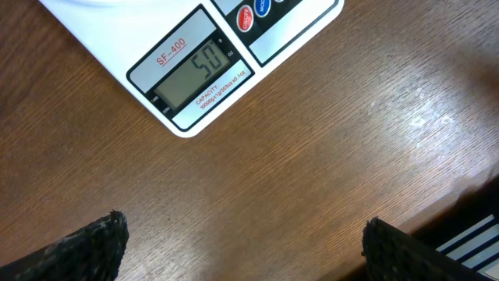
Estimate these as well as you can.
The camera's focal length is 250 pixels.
> how far r the fingers from the scale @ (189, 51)
(in cm) Roughly is fine.
12
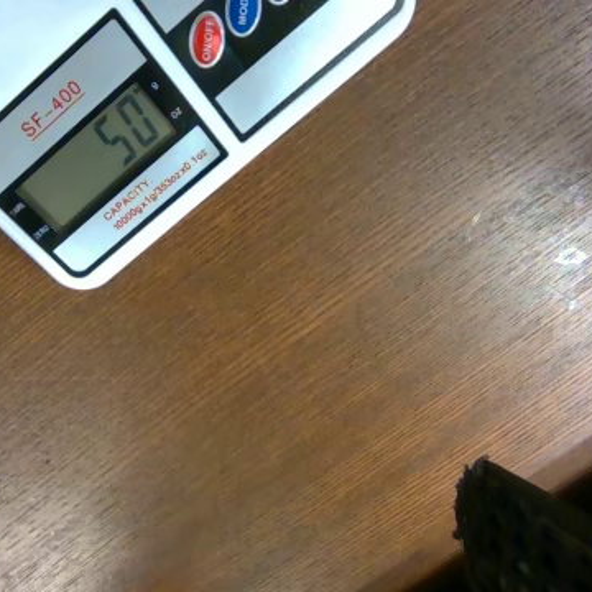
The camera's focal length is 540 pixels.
> how far r the fingers from the scale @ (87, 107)
(in cm) Roughly is fine.
12
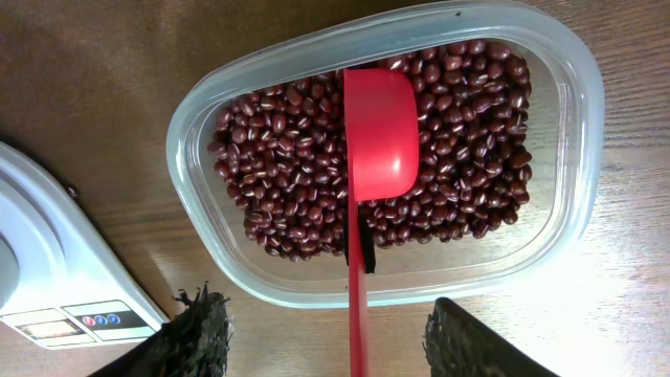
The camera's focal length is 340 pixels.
> how far r the fingers from the red scoop
(in cm) Roughly is fine.
8
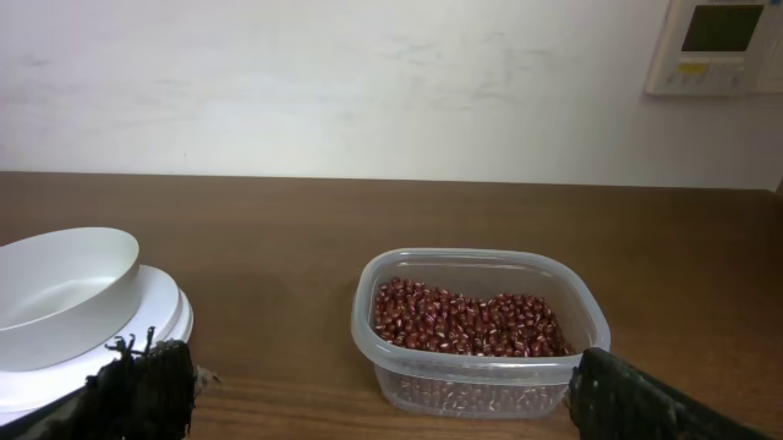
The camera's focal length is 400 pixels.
> how far r the fingers from the white bowl @ (58, 328)
(in cm) Roughly is fine.
25
